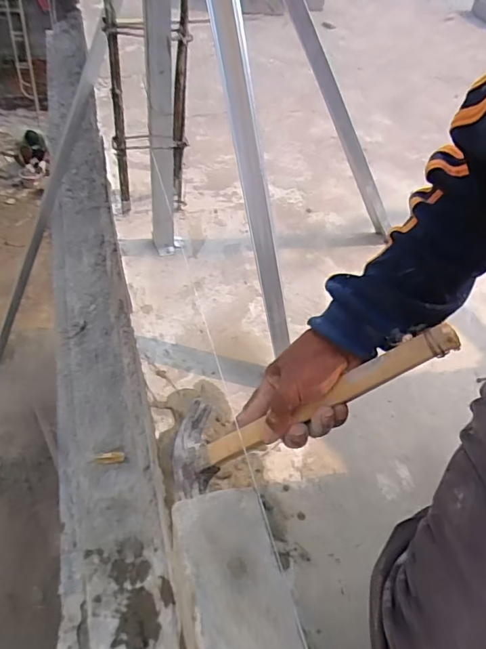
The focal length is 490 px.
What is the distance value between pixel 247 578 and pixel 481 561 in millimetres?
212

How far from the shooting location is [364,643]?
0.545 metres

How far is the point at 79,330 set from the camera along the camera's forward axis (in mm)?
1425

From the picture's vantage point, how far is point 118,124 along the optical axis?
3.102 ft

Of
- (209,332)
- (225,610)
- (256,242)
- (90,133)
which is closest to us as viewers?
(225,610)

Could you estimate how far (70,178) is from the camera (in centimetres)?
202.7

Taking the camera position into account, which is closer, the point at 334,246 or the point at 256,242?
the point at 256,242

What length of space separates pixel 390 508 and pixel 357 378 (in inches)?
12.76

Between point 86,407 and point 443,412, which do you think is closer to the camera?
point 443,412

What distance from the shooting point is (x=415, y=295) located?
0.414 meters

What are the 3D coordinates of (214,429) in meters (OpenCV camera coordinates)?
(-0.042, 0.153, 0.713)

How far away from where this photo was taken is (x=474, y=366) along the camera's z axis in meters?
0.861

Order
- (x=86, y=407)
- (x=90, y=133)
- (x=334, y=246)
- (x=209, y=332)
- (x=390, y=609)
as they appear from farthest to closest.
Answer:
(x=90, y=133) → (x=86, y=407) → (x=334, y=246) → (x=209, y=332) → (x=390, y=609)

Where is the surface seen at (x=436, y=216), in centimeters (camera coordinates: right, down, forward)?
(15.8, -8.8, 39.6)

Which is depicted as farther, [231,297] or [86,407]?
[86,407]

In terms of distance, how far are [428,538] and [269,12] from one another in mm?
2729

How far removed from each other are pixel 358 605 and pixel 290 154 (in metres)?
1.152

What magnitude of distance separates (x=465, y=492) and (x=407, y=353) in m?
0.162

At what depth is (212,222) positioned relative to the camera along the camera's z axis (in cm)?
108.3

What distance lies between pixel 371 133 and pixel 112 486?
123.7 cm

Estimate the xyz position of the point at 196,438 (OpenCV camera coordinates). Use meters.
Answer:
(-0.052, 0.129, 0.550)

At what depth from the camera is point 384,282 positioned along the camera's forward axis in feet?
1.370

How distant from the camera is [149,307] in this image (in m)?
0.880
